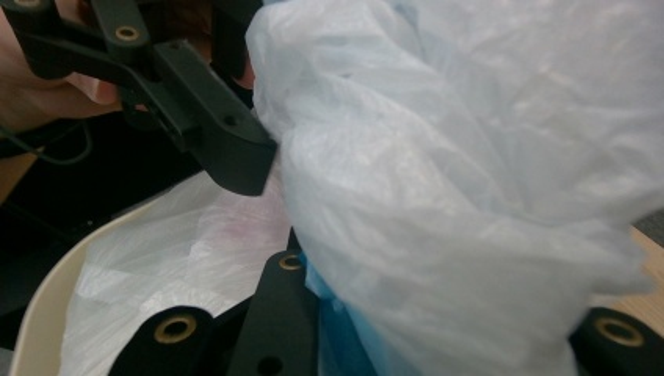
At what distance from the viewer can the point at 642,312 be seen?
341 mm
